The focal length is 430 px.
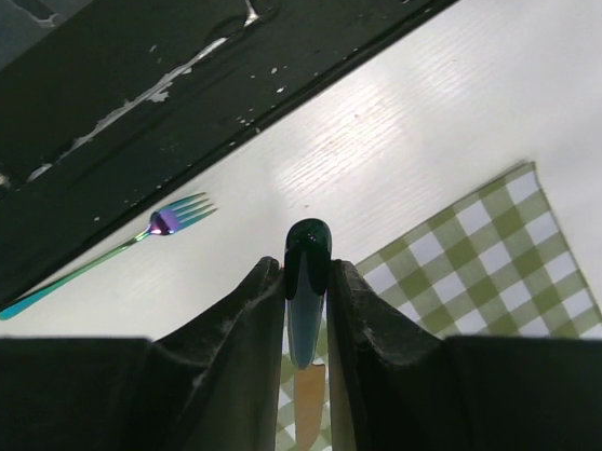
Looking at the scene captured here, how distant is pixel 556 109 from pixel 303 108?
0.213 m

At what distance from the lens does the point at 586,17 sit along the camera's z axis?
32.4cm

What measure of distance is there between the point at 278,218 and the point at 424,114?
5.78 inches

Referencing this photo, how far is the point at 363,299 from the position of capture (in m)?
0.101

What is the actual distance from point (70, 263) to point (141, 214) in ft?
0.243

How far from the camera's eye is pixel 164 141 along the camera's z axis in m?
0.331

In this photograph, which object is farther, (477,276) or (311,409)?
(477,276)

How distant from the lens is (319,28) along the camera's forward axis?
12.32 inches

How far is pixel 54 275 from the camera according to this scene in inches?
14.12

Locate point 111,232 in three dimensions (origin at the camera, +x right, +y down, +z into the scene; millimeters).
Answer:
(-155, 6, 351)

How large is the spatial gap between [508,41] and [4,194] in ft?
1.356

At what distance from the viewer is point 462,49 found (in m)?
0.325

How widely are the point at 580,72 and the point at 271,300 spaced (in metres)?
0.363

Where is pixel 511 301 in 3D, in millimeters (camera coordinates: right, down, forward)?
(202, 73, 402)

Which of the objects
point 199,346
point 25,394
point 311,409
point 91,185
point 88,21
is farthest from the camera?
point 91,185

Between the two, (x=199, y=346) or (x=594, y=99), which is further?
(x=594, y=99)

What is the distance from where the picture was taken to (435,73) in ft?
1.082

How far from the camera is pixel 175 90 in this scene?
1.047 ft

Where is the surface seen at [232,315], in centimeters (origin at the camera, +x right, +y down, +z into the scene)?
(-1.4, 1.9, 9.1)

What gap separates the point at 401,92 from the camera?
0.332m

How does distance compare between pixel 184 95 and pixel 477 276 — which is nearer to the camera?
pixel 184 95

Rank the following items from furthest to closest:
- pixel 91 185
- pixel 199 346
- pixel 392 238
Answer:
pixel 392 238 > pixel 91 185 > pixel 199 346

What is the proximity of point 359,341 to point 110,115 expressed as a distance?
30.5 cm
